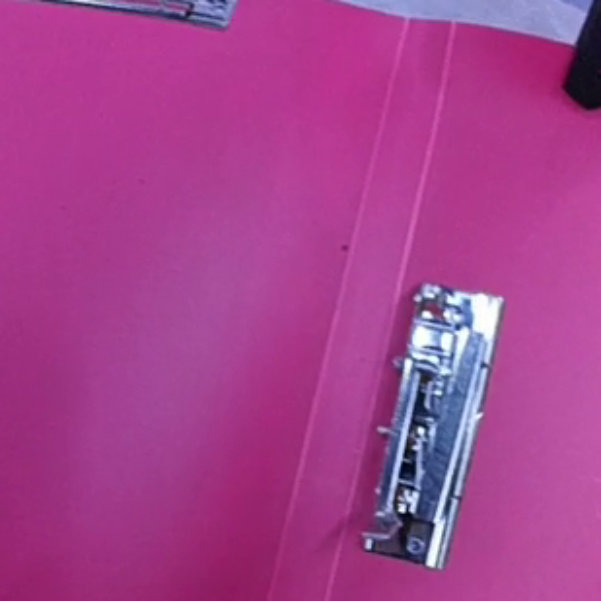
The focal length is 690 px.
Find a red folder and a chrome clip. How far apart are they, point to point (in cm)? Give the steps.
Red folder: pixel (76, 269), depth: about 21.6 cm
Chrome clip: pixel (444, 366), depth: about 23.3 cm
Offset in the image plane: about 12.8 cm
Depth offset = 23.3 - 21.6 = 1.7 cm
Straight-line distance = sqrt(offset in the image plane^2 + depth offset^2) = sqrt(12.8^2 + 1.7^2) = 12.9 cm
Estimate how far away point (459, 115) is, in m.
0.252
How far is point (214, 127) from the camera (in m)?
0.240
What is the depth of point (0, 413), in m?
0.202
